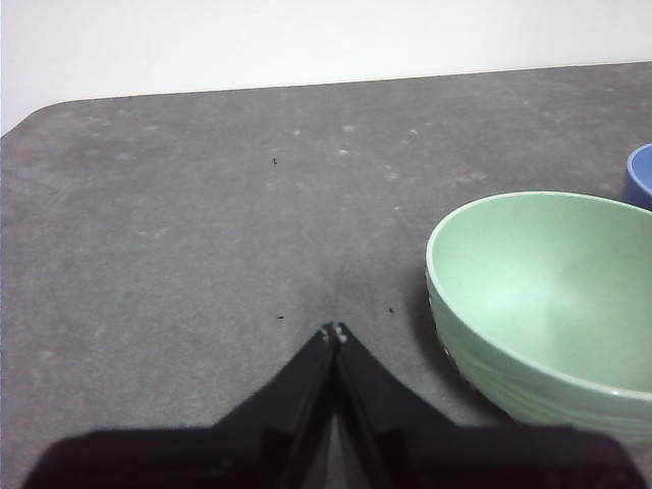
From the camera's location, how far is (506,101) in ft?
2.151

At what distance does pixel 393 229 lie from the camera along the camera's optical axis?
397 mm

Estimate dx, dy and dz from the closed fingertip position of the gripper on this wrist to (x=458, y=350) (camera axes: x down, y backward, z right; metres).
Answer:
(0.020, -0.093, 0.057)

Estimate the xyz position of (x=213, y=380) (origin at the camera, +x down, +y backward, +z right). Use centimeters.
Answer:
(7.9, -27.2, -7.1)

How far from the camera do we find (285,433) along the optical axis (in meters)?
0.071

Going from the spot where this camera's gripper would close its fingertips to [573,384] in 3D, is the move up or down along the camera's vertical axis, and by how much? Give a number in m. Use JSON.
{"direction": "down", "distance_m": 0.021}

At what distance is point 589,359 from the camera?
26.3 cm

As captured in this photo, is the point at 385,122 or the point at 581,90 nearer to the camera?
the point at 385,122

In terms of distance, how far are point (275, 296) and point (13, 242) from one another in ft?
0.801

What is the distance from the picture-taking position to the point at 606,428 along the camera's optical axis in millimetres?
179

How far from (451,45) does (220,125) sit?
40.4 cm

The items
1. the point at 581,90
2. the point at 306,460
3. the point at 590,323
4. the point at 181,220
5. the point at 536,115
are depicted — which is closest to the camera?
the point at 306,460

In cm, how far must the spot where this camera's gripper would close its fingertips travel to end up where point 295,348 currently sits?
17.2

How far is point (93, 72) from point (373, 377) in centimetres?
77.7

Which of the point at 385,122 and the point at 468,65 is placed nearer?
the point at 385,122

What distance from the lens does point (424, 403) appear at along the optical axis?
87 mm

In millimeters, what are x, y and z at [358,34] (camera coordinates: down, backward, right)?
(-331, -727, 38)

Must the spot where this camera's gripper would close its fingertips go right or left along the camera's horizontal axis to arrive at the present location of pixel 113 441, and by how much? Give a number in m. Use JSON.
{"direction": "left", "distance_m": 0.027}

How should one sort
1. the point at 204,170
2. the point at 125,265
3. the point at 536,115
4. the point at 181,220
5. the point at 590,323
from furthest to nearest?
1. the point at 536,115
2. the point at 204,170
3. the point at 181,220
4. the point at 125,265
5. the point at 590,323

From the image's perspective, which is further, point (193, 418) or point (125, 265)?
point (125, 265)

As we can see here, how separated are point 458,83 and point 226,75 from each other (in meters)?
0.370

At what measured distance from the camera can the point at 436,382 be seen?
266mm

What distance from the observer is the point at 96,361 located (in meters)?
0.286

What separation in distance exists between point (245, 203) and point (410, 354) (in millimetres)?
232

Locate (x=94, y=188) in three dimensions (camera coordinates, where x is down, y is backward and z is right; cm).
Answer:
(-5.8, -47.6, -24.5)

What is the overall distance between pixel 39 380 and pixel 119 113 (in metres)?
0.500

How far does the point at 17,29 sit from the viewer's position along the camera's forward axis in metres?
0.664
